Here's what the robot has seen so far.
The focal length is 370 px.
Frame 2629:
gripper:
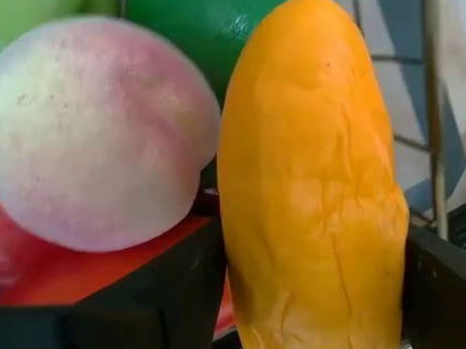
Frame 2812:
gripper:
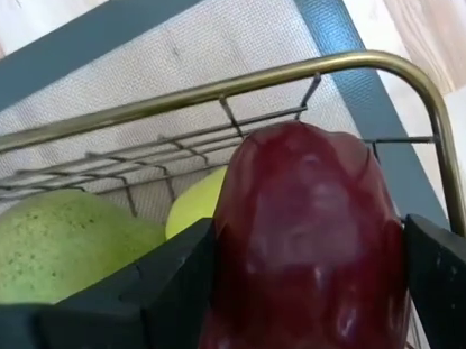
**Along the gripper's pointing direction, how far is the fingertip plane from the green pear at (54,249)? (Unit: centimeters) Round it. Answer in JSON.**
{"value_cm": 3}

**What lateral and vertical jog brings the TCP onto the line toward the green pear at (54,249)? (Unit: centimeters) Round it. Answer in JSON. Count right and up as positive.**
{"right_cm": -10, "up_cm": -3}

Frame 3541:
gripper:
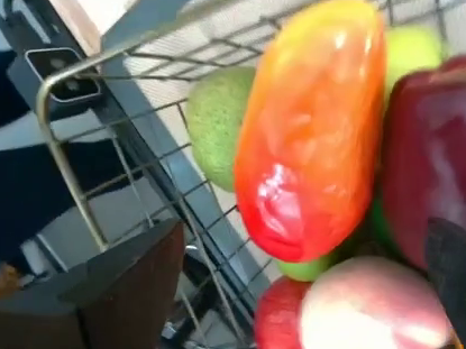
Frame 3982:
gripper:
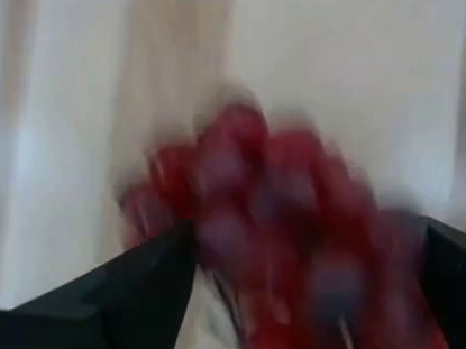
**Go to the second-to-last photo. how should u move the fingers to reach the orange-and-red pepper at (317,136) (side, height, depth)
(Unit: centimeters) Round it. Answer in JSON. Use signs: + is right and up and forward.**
{"right_cm": 1, "up_cm": 2, "forward_cm": 3}

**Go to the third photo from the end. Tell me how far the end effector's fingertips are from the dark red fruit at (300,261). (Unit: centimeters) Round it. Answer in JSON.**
{"value_cm": 2}

